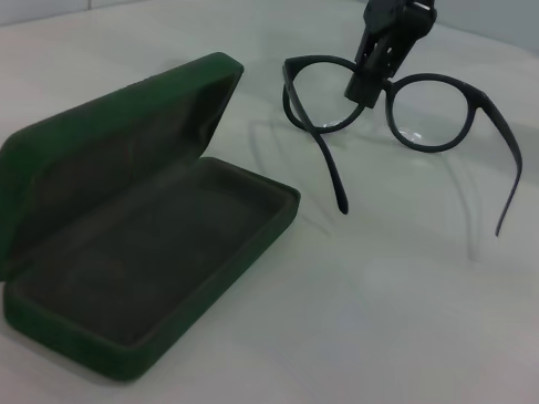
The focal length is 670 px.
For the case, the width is 4 in.
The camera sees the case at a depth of 13 in.
